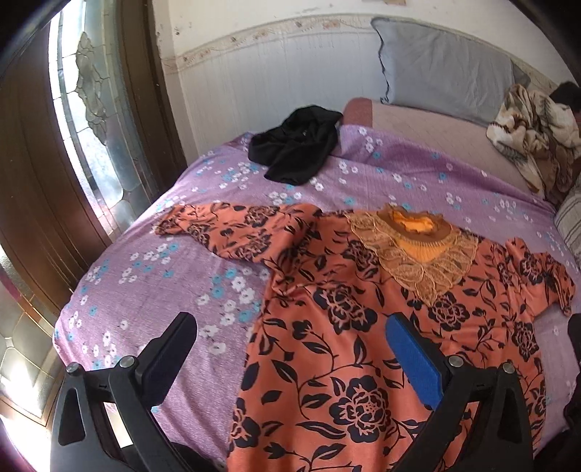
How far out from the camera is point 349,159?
1.992ft

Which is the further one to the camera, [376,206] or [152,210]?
[152,210]

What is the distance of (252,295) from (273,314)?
0.058 metres

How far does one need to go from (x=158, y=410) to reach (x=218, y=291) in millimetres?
201

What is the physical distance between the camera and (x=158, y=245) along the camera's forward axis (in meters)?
0.432

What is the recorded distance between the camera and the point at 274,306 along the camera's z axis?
0.284 m

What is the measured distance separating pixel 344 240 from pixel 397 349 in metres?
0.298

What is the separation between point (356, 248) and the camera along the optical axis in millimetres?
349

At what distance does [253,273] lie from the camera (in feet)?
1.139

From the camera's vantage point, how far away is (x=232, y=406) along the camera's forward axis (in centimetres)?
19.4

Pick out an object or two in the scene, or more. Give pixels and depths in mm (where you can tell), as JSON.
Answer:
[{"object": "purple flowered bedsheet", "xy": [163, 283], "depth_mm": 342}, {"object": "glass door", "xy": [91, 127]}, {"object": "crumpled black garment", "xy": [298, 149], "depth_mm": 568}]

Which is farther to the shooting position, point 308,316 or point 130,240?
point 130,240

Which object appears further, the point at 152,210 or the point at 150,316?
the point at 152,210

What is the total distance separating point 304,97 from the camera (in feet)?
2.530

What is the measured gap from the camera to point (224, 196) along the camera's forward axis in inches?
21.67

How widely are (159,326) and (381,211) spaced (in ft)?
1.469

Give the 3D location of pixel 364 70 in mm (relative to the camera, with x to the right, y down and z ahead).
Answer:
(286, -684, 612)

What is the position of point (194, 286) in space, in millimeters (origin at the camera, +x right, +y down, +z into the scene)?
(-153, 59, 334)
